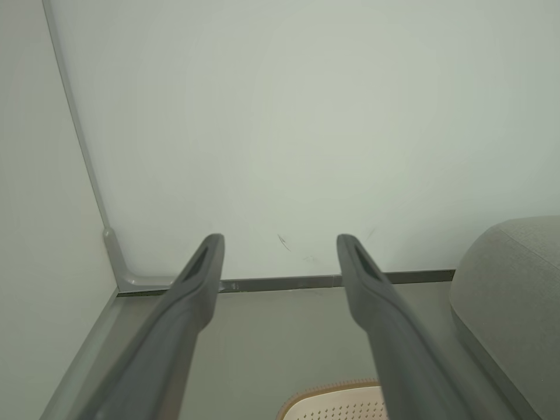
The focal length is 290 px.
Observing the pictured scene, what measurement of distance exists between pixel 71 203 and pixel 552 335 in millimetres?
935

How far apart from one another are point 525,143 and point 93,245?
115.6 cm

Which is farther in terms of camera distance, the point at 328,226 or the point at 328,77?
the point at 328,226

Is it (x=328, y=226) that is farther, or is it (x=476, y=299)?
(x=328, y=226)

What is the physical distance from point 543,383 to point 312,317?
0.499 meters

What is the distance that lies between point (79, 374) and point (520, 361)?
2.901ft

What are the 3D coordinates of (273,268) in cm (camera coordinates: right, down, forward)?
(-2.0, 17.9, 88.0)

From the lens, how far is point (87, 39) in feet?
1.969

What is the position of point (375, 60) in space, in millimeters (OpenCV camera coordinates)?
(221, -345, 639)

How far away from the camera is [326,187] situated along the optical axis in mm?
772

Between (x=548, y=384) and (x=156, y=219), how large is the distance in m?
0.875

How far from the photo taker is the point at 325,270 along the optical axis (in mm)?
893

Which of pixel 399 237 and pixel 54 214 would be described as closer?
pixel 54 214

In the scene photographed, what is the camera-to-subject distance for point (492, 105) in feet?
2.257

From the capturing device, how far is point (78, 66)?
24.43 inches

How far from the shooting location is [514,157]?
0.753 meters

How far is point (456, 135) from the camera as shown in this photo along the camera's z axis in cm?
72.2

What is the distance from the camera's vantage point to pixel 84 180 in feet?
2.227

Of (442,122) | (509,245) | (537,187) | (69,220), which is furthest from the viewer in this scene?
(537,187)

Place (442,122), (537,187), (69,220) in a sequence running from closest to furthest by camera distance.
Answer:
(69,220) → (442,122) → (537,187)

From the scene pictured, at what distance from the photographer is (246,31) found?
1.996 feet

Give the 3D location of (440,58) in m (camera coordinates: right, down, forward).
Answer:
(0.373, -0.355, 0.638)

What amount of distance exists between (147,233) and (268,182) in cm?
36.9
